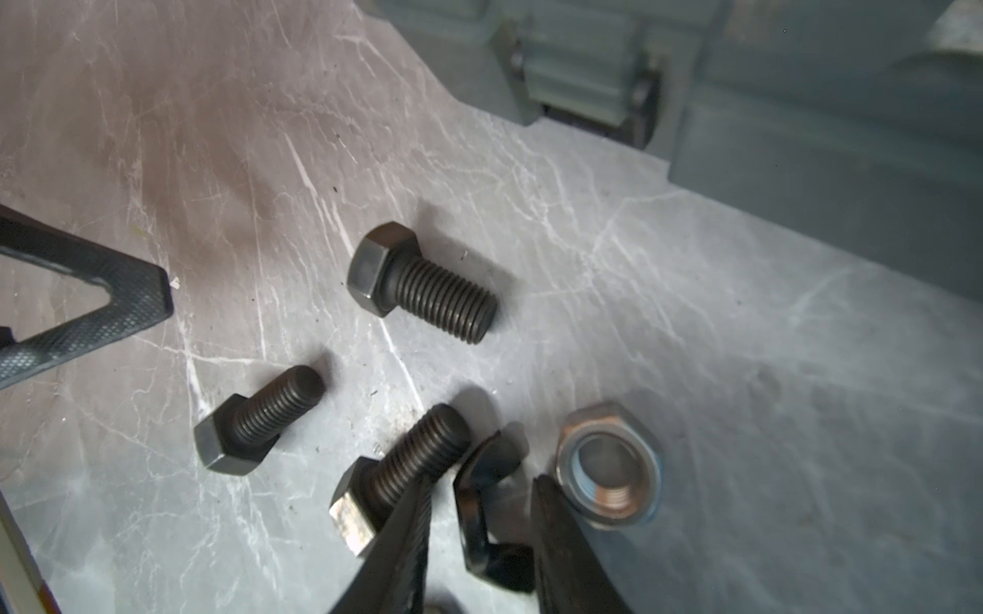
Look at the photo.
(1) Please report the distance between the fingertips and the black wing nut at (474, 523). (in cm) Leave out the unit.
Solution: 0.6
